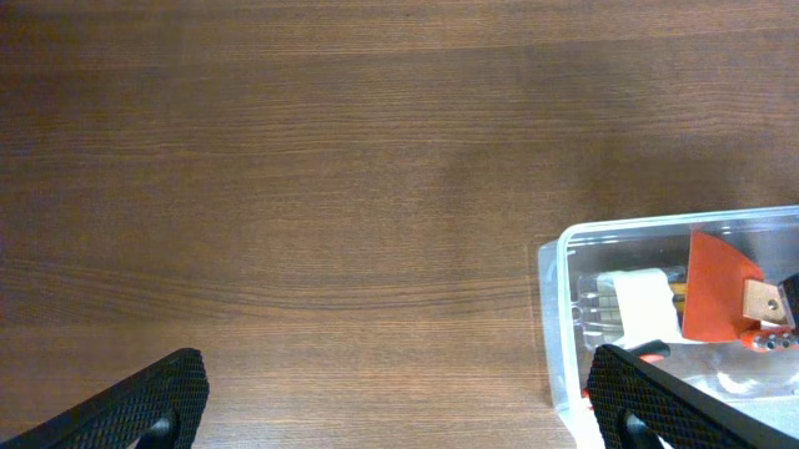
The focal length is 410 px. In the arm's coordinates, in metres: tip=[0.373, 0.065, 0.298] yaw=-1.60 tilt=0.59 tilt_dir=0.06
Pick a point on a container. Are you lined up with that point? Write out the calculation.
Container: pixel (750, 379)
Where the gripper would land: (417, 299)
Gap right in the picture ≈ 0.312 m
Gap up in the picture ≈ -0.071 m
Picture right, in the arm's axes = (cos(yaw), sin(yaw)) = (cos(-1.60), sin(-1.60)) = (-0.029, -1.000)
Picture up, in the arm's axes = (-sin(yaw), cos(yaw)) = (1.000, -0.029)
Move = gap right · picture right + gap up · picture up = 0.312 · (-0.029, -1.000) + (-0.071) · (1.000, -0.029) = (-0.080, -0.310) m
Goal = tip + move = (0.373, 0.065) + (-0.080, -0.310) = (0.293, -0.245) m
Length of the move = √((-0.080)² + (-0.310)²) = 0.320 m
Lined up (within 0.02 m)? 0.320 ≥ 0.02, so no
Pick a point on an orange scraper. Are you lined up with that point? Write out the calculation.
Orange scraper: pixel (717, 323)
Where the gripper would land: (417, 299)
Gap right in the picture ≈ 0.262 m
Gap up in the picture ≈ -0.016 m
Picture right, in the arm's axes = (cos(yaw), sin(yaw)) = (cos(-1.60), sin(-1.60)) = (-0.029, -1.000)
Picture up, in the arm's axes = (-sin(yaw), cos(yaw)) = (1.000, -0.029)
Move = gap right · picture right + gap up · picture up = 0.262 · (-0.029, -1.000) + (-0.016) · (1.000, -0.029) = (-0.024, -0.262) m
Goal = tip + move = (0.373, 0.065) + (-0.024, -0.262) = (0.349, -0.197) m
Length of the move = √((-0.024)² + (-0.262)²) = 0.263 m
Lined up (within 0.02 m)? 0.263 ≥ 0.02, so no
